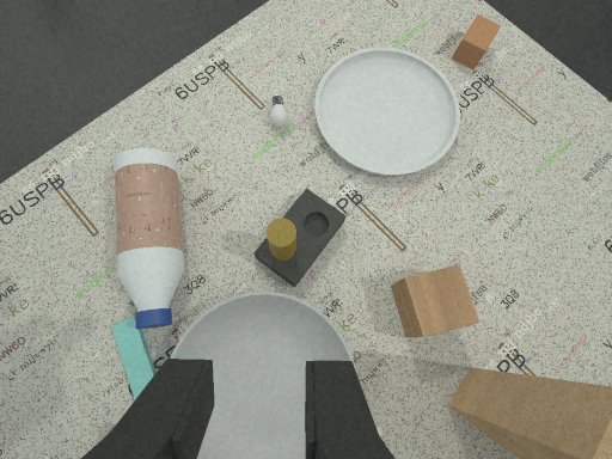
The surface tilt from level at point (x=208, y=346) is 38°.
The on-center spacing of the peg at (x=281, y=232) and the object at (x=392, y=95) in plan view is 19.7 cm.
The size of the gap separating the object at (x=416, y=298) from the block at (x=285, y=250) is 7.5 cm.
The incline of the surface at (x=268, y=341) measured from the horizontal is 1°.
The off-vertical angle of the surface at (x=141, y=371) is 90°.
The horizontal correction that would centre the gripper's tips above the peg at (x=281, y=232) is 9.6 cm.
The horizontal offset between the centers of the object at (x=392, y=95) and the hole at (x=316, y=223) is 15.9 cm.
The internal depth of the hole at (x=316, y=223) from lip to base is 0.8 cm.
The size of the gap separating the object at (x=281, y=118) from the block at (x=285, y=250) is 8.1 cm.
